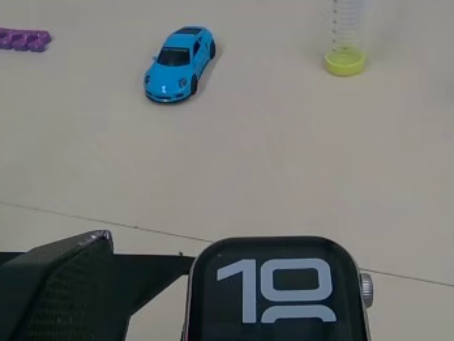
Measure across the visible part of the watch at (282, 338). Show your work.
Actual size ≈ 3.5 cm
Edges: (184, 338), (369, 338)
Apparent size = 369 - 184 = 185 px
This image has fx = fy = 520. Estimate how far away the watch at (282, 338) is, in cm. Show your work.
Depth = focal length × actual size / apparent size = 520 × 3.5 / 185 = 9.8 cm
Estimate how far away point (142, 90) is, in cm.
46.3
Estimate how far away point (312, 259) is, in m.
0.105
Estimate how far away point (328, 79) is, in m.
0.452
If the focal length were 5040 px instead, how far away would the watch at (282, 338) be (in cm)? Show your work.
Depth = focal length × actual size / apparent size = 5040 × 3.5 / 185 = 95.4 cm
